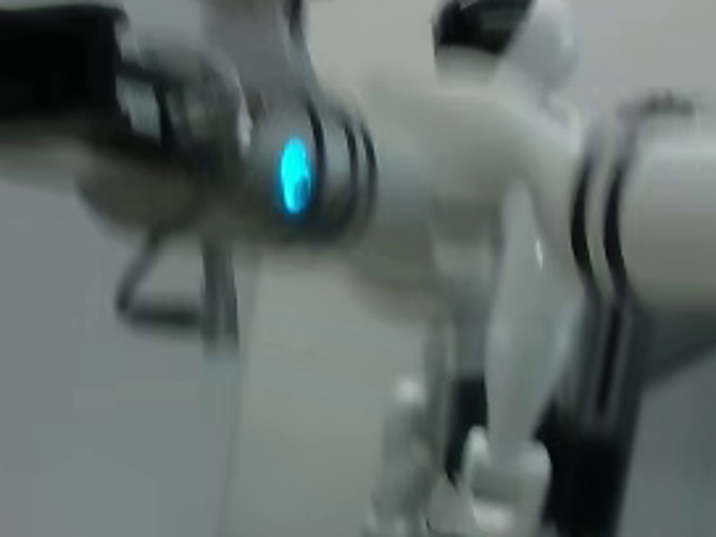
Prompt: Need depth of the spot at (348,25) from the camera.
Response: 274 cm

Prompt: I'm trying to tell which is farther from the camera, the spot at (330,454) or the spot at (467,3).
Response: the spot at (330,454)

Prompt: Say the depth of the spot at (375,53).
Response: 274 cm

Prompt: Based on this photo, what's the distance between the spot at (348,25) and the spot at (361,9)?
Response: 3 cm

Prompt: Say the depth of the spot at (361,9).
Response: 274 cm

